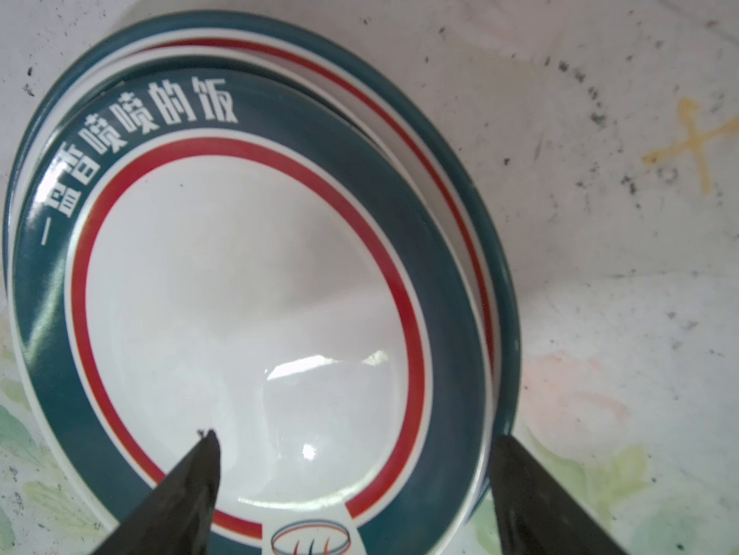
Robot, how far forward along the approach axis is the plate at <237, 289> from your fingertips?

5.6 centimetres

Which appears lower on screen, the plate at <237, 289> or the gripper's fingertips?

The gripper's fingertips

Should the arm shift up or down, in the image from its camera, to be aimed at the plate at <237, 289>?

Up

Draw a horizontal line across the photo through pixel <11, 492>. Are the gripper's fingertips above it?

Yes

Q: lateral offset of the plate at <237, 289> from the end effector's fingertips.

Left 4.3 centimetres

